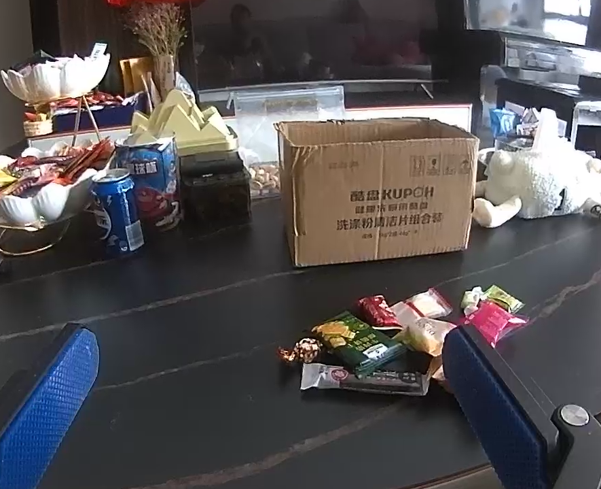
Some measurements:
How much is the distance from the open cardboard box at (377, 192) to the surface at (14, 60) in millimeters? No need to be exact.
Roughly 3764 mm in a straight line.
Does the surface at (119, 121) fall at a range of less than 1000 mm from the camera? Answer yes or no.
no
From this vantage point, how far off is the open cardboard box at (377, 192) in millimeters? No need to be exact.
466 mm.
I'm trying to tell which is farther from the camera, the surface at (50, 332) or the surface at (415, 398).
That would be the surface at (50, 332).
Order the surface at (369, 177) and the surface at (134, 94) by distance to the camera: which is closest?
Pretty sure it's the surface at (369, 177).
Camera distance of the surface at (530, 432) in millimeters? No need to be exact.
Estimated at 71 mm.
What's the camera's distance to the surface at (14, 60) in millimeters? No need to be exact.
The surface at (14, 60) sits about 2757 mm away.
